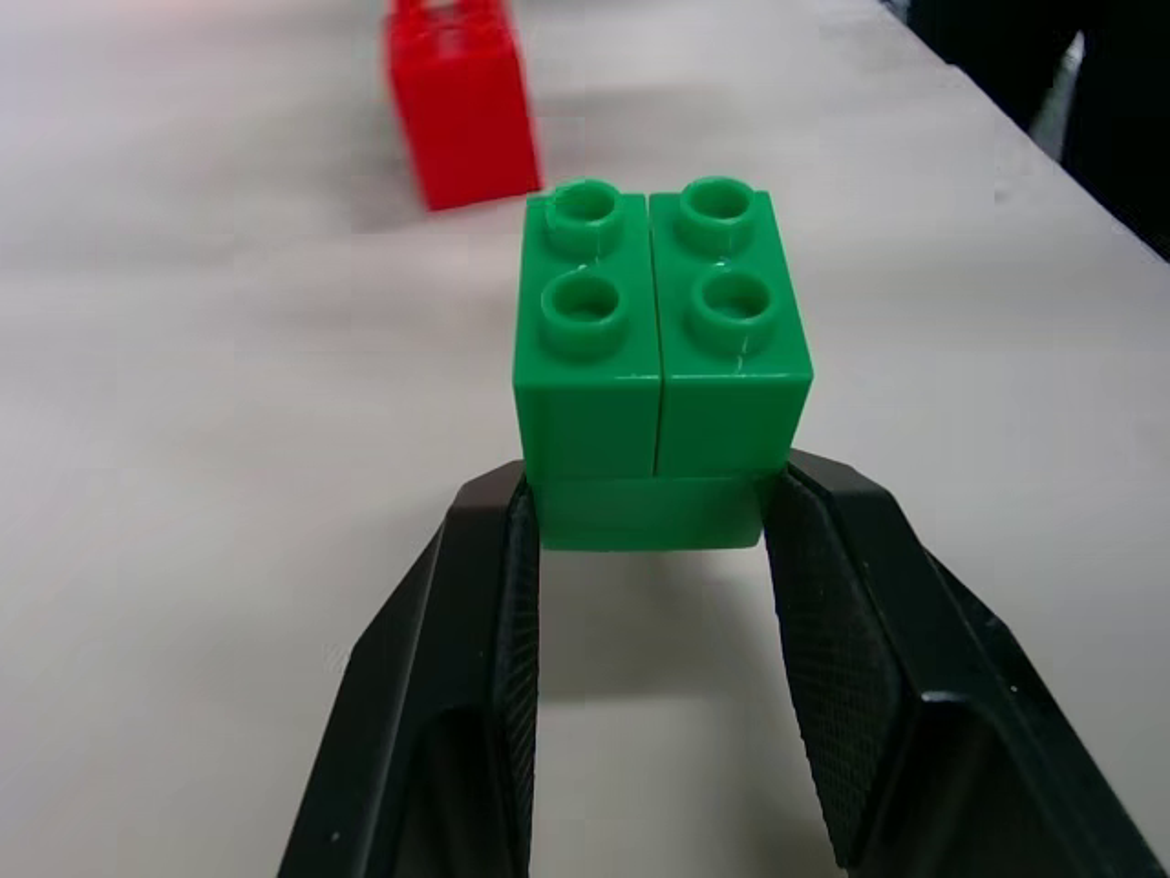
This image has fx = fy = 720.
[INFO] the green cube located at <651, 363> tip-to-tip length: 2 inches
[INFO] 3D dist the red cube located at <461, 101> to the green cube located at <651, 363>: 5 inches
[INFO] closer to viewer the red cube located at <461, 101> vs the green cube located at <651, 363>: the green cube
